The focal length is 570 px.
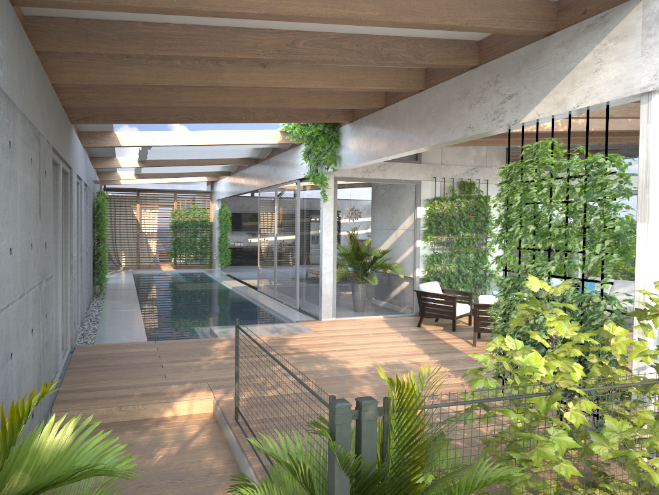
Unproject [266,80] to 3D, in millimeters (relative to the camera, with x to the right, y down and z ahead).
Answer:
(-700, -1836, 6299)

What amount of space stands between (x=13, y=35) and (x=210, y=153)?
1040cm

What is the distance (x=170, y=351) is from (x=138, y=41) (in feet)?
14.4

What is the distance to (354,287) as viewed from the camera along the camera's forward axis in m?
10.8

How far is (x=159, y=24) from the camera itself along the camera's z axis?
15.8 feet

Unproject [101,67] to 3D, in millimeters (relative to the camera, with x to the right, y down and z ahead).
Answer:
(-2286, -1803, 5720)

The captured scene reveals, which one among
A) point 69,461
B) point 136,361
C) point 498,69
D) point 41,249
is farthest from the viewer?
point 136,361

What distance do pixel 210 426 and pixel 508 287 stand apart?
3136 mm

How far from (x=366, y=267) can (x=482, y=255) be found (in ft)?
8.14

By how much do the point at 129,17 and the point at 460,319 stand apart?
813 centimetres

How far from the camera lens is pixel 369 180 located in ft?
35.3

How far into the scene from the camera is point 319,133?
378 inches

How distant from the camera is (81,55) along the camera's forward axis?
4.73 m

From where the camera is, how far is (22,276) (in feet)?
12.5

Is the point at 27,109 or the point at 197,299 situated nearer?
the point at 27,109

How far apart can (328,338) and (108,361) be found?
10.7ft

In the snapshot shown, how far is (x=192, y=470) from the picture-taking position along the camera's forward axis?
445 cm

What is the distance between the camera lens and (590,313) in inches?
179

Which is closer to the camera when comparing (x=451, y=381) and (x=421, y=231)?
(x=451, y=381)

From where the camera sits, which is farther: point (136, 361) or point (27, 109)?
point (136, 361)

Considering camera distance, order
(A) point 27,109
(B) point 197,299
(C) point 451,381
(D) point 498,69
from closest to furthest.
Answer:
(A) point 27,109
(D) point 498,69
(C) point 451,381
(B) point 197,299

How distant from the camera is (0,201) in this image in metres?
3.12

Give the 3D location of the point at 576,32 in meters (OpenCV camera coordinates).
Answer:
(2.00, -1.73, 4.61)
